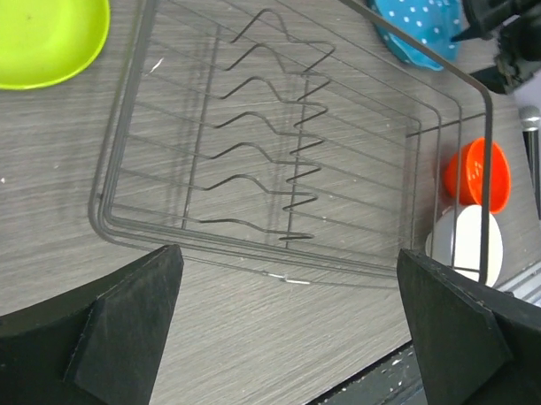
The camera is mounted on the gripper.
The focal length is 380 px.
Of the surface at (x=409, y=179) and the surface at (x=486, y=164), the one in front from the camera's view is the surface at (x=486, y=164).
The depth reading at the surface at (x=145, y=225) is 35.0 cm.
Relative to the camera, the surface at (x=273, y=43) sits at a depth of 43.5 cm.
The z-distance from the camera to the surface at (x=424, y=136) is 55.4 cm.
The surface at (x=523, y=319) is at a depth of 7.0 cm.
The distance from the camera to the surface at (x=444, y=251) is 47.8 cm.
